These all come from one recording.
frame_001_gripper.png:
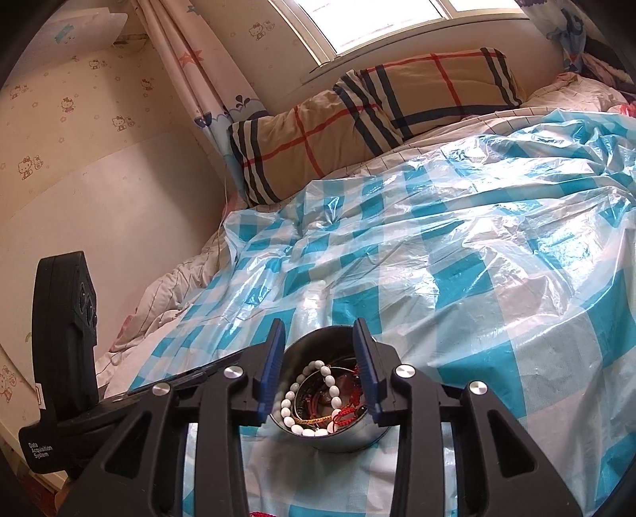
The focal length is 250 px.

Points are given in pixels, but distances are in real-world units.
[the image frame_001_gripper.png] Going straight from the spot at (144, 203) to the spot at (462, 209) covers one hundred seven centimetres.
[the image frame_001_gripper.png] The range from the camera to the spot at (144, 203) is eighty centimetres.
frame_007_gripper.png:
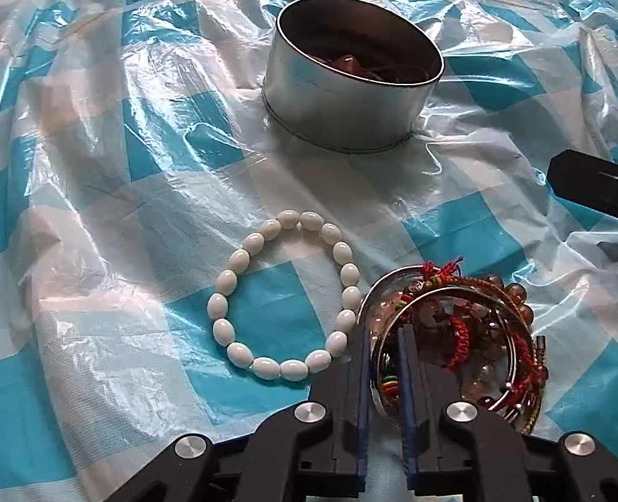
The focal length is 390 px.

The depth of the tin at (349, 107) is eighteen centimetres.
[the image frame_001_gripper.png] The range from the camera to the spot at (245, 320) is thirty-seven centimetres.
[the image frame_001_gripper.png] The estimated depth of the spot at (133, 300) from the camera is sixty-nine centimetres.
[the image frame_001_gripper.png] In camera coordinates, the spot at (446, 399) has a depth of seven centimetres.
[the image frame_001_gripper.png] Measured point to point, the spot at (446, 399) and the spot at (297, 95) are one hundred thirteen centimetres apart.
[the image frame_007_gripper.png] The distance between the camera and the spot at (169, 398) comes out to eleven centimetres.
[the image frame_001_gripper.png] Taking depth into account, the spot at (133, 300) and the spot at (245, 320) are sixty-five centimetres apart.
